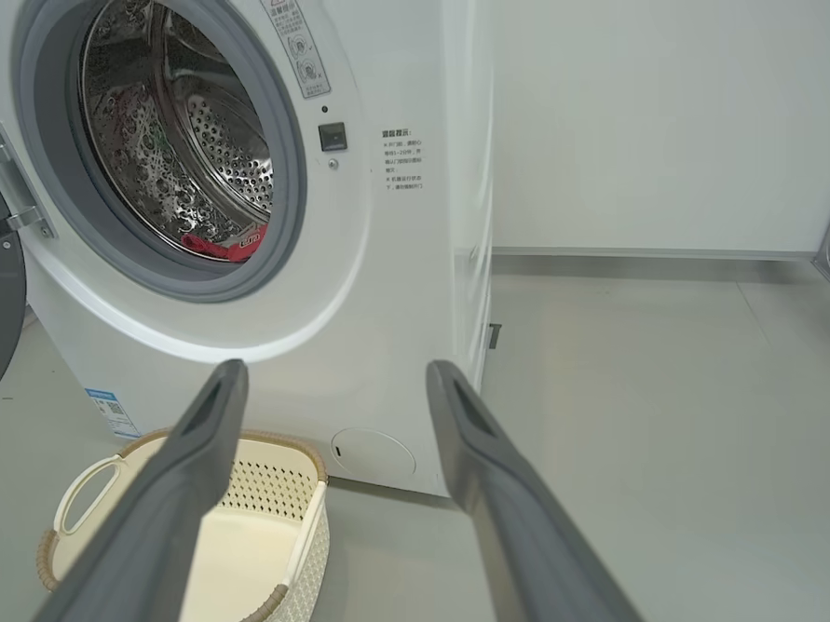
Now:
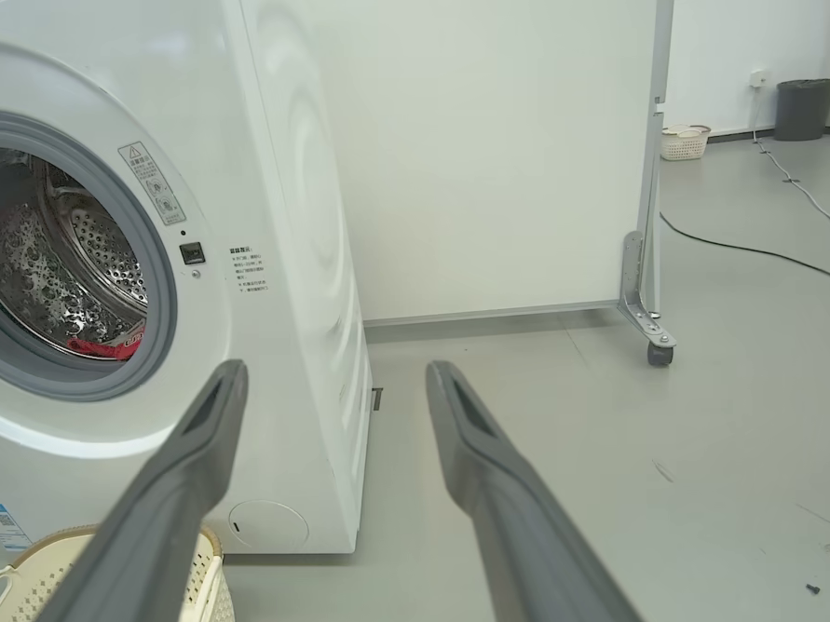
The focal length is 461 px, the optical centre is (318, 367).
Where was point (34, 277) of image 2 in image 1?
[148, 167]
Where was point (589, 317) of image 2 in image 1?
[768, 270]
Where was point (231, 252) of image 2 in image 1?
[383, 136]
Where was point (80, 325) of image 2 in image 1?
[192, 223]
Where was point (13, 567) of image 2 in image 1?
[121, 456]
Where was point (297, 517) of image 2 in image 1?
[403, 454]
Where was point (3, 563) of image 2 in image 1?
[112, 451]
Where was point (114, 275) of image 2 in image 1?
[226, 172]
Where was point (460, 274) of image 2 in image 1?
[620, 200]
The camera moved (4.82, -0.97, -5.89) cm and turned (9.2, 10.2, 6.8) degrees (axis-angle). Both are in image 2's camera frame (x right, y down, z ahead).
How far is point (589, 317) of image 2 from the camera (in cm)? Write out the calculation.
Match in image 1: (768, 270)
Lens distortion: too large to triangulate
Depth ≈ 111.0 cm
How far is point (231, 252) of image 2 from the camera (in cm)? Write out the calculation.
Match in image 1: (383, 136)
Lens distortion: small
Without the rotation = (383, 136) rotated by (-9.2, -10.2, -6.8) degrees = (277, 222)
Disparity in x = 277 − 231 = 46 px
Pixels from centre = 277 − 318 = -41 px
Depth = (focal length × move right − pixels from centre × move ahead) ÷ disparity = (461 × 4.82 − (-41) × (-5.89)) ÷ 46 = (2222.02 − 241.49) ÷ 46 = 1980.53 ÷ 46 = 43.1 cm
